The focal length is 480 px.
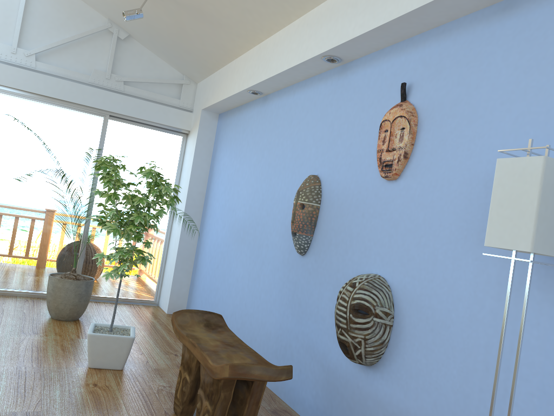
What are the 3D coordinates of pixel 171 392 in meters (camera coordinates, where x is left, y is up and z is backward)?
(0.64, -1.12, -2.91)

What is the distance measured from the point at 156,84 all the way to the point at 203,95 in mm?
578

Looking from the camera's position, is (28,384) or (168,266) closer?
(28,384)

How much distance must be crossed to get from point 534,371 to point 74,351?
2917 mm

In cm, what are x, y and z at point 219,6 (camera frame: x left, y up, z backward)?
(44, 156, -372)

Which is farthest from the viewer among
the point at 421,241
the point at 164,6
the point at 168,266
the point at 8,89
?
the point at 168,266

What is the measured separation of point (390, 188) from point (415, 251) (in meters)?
0.39

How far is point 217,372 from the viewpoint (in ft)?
6.97

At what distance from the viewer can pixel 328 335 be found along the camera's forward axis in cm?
276

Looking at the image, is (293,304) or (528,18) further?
(293,304)

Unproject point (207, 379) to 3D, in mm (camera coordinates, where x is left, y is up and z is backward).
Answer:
(338, -831, -2329)

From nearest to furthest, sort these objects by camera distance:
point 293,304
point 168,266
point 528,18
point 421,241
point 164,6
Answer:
point 528,18 < point 421,241 < point 293,304 < point 164,6 < point 168,266

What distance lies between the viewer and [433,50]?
2.37m

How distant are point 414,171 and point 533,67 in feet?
2.28

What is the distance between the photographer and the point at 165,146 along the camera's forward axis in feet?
17.8

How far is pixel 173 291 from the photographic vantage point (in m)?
5.09

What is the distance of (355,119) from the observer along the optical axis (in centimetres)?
288

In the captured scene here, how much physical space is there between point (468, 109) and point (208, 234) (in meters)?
3.27

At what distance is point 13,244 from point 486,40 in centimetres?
453

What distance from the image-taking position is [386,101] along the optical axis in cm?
264

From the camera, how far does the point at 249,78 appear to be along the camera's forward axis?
13.2 ft

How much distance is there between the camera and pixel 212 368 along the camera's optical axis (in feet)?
7.19
